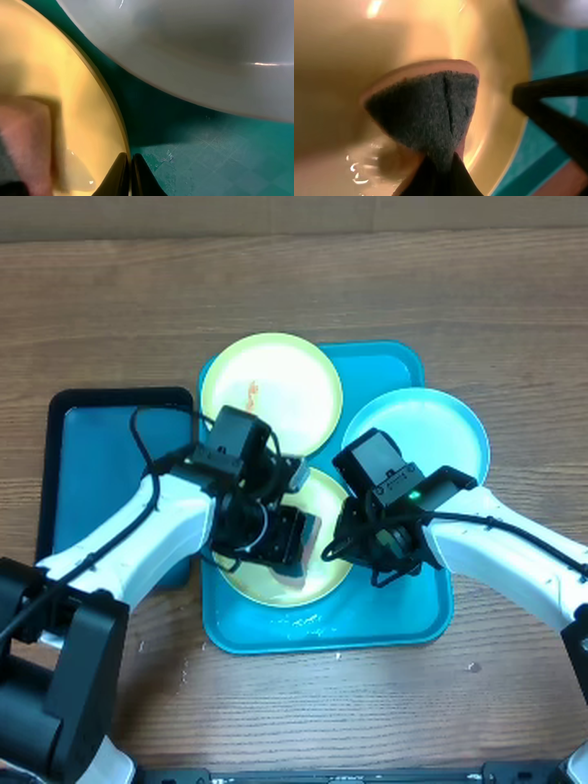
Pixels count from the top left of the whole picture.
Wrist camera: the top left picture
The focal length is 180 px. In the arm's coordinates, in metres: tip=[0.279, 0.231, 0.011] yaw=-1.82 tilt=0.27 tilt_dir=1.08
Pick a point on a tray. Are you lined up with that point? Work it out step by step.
Tray: at (213, 154)
Where the gripper would land: (136, 146)
Gap right in the picture ≈ 0.044 m
Gap up in the picture ≈ 0.003 m
Picture right, in the arm's axes = (cos(yaw), sin(yaw)) = (cos(-1.82), sin(-1.82)) = (-0.247, -0.969)
Picture up, in the arm's axes = (-sin(yaw), cos(yaw)) = (0.969, -0.247)
Move = gap right · picture right + gap up · picture up = 0.044 · (-0.247, -0.969) + 0.003 · (0.969, -0.247) = (-0.008, -0.043) m
Target = tip + move = (0.279, 0.231) + (-0.008, -0.043) = (0.271, 0.188) m
Distance to move = √((-0.008)² + (-0.043)²) = 0.044 m
Lined up (within 0.02 m)? 0.044 ≥ 0.02, so no
